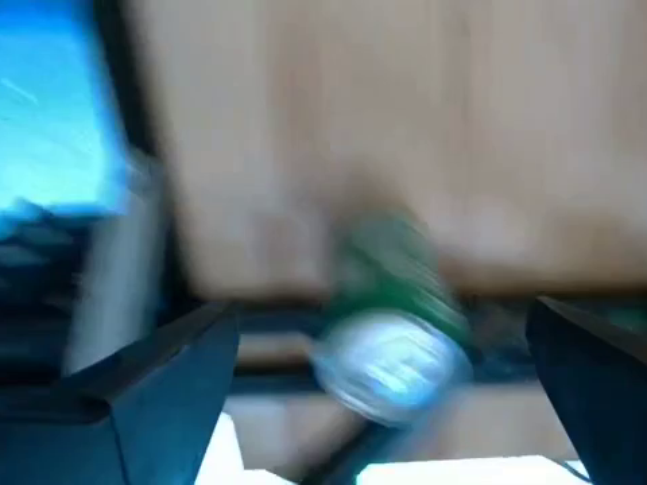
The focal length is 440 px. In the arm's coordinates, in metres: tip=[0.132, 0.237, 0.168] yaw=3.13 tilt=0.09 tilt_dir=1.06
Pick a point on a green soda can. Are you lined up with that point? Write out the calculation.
Green soda can: pixel (384, 330)
Where the gripper would land: (382, 151)
Offset right in the picture ≈ 0.001 m
Offset up in the picture ≈ -0.045 m
Picture right, in the arm's axes = (cos(yaw), sin(yaw)) = (cos(3.13), sin(3.13)) = (-1.000, 0.012)
Picture up, in the arm's axes = (-sin(yaw), cos(yaw)) = (-0.012, -1.000)
Move = offset right * picture right + offset up * picture up = 0.001 * (-1.000, 0.012) + (-0.045) * (-0.012, -1.000) = (0.000, 0.045) m
New position = tip + move = (0.132, 0.237) + (0.000, 0.045) = (0.132, 0.282) m
Distance to move = sqrt(0.000^2 + 0.045^2) = 0.045 m
Lined up (within 0.02 m)? 0.045 >= 0.02, so no
